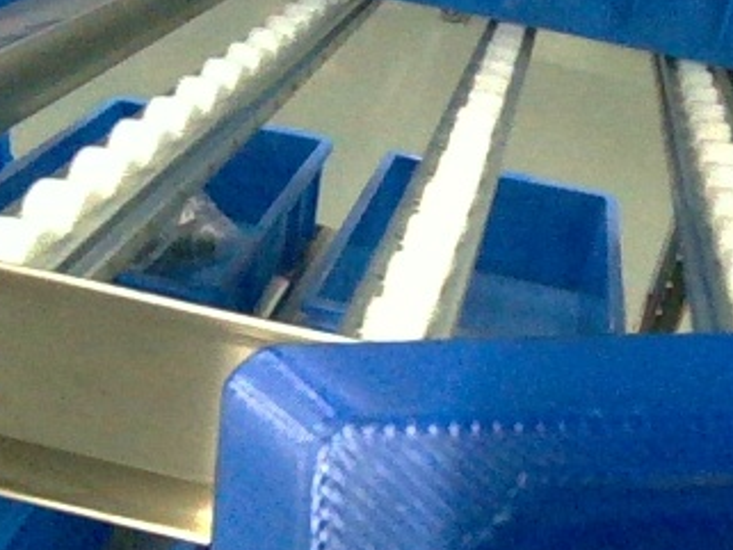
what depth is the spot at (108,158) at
41.4 cm or so.
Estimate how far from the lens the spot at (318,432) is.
Depth: 6.9 cm.
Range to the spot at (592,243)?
It's 134.2 cm away.
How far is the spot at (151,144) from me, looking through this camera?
The camera is 43.9 cm from the spot at (151,144).
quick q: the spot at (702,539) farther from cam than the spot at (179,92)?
No
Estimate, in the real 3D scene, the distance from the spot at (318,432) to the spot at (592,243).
My estimate is 131.8 cm.
